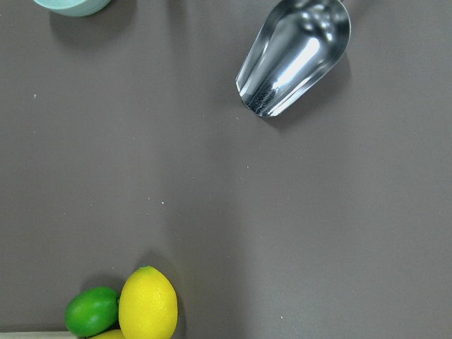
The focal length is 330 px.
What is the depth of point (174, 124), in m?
0.429
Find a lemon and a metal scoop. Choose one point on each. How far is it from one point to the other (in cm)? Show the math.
Lemon: at (148, 300), depth ~ 35.9 cm
Metal scoop: at (301, 40), depth ~ 38.4 cm
Gap in the image plane ~ 34.3 cm
Depth gap = 38.4 - 35.9 = 2.5 cm
Total distance = sqrt(gap in the image plane**2 + depth gap**2) = sqrt(34.3**2 + 2.5**2) = 34.4 cm
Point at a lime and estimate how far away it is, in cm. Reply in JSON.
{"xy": [92, 312], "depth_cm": 37.7}
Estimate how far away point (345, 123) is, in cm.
39.2
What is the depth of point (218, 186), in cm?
41.3
